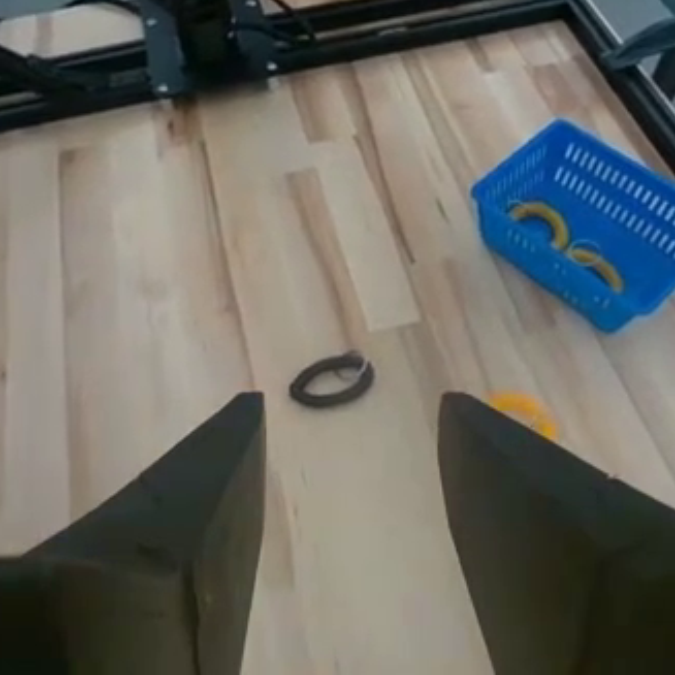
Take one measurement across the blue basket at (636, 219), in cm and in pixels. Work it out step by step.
True size: about 12.0 cm
Edges: (545, 286), (637, 161)
Size in the image = sqrt((637 - 545)^2 + (286 - 161)^2) = 155 px
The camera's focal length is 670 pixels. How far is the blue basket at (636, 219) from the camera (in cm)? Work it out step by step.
Distance = focal length * true size / size in the image = 670 * 12.0 / 155 = 51.9 cm
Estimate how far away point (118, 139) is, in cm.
63.8
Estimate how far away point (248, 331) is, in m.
0.52
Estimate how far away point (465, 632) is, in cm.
39.6
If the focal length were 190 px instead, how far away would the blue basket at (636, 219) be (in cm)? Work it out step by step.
Distance = focal length * true size / size in the image = 190 * 12.0 / 155 = 14.7 cm
